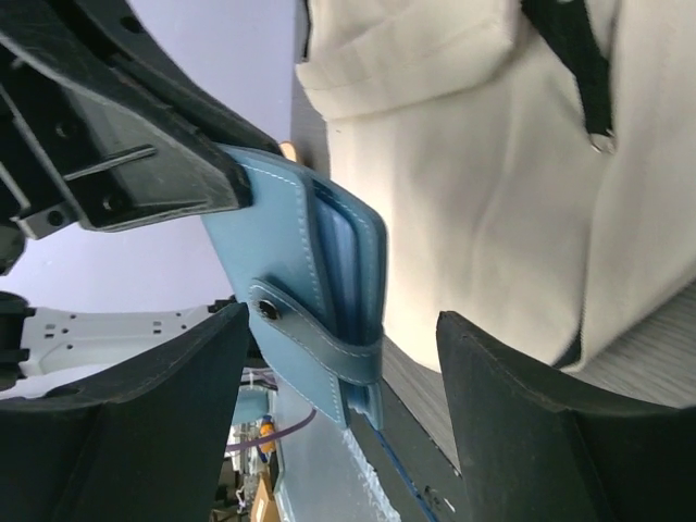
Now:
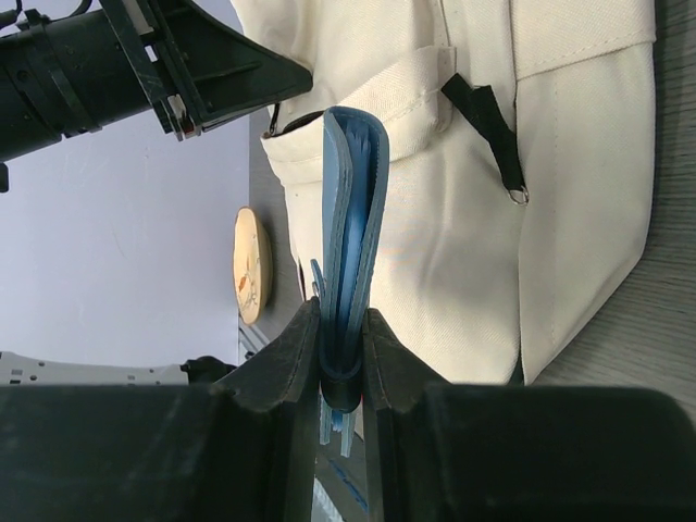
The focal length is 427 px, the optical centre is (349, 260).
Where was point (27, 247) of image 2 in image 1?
hidden
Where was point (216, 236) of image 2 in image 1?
hidden
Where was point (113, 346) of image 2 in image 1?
[158, 276]
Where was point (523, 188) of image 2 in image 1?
[610, 133]
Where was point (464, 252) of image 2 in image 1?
[527, 206]
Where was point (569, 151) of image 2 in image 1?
[682, 85]
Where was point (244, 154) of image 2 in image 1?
[286, 85]
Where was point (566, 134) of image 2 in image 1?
[681, 62]
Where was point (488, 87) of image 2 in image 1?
[581, 1]
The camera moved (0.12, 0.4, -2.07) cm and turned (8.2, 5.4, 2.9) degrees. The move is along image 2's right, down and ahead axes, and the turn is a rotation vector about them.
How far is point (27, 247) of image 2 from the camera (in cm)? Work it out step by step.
In image 1: hidden, so can't triangulate
Depth by eye ≈ 69.4 cm
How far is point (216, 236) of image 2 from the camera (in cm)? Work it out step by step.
In image 1: hidden, so can't triangulate
Depth by eye ≈ 82.4 cm
